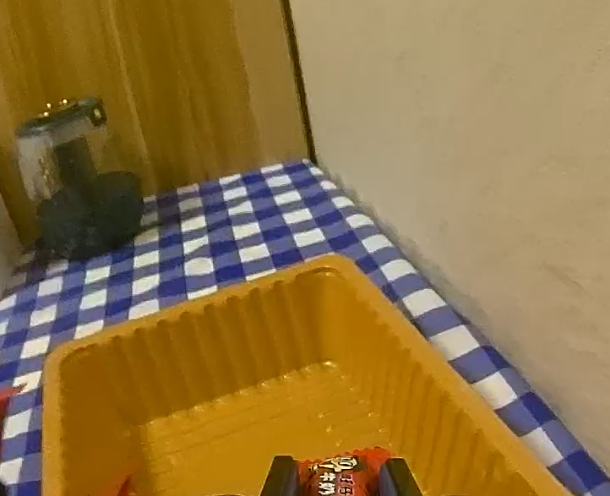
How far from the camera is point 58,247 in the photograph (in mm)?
676

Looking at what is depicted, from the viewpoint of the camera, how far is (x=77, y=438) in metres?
0.334

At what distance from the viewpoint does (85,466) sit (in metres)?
0.318

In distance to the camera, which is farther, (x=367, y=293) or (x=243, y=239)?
(x=243, y=239)

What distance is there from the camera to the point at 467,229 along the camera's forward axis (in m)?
0.420

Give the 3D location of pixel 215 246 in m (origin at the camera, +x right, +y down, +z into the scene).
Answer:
(-0.090, -0.002, 0.640)

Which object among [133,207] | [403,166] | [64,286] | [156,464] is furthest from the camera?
[133,207]

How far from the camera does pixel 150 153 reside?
772 mm

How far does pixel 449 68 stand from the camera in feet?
1.253

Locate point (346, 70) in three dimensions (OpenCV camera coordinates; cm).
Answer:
(3.9, -17.1, 59.2)

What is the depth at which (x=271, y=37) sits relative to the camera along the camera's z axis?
0.754m

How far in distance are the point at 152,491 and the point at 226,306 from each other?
0.129m

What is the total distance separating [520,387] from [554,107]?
0.180 m

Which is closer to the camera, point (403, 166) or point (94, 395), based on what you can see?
point (94, 395)

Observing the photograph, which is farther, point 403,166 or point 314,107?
point 314,107

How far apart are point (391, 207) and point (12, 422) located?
1.232ft

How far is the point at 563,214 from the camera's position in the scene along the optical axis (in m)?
0.296

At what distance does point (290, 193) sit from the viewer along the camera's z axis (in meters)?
0.726

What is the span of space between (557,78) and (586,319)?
12.1cm

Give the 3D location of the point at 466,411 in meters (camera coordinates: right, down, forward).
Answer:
(0.074, 0.074, 0.276)

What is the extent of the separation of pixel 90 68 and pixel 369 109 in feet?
1.177

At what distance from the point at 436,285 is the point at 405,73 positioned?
0.171 meters

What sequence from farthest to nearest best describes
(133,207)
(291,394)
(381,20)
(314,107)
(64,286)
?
1. (314,107)
2. (133,207)
3. (64,286)
4. (381,20)
5. (291,394)
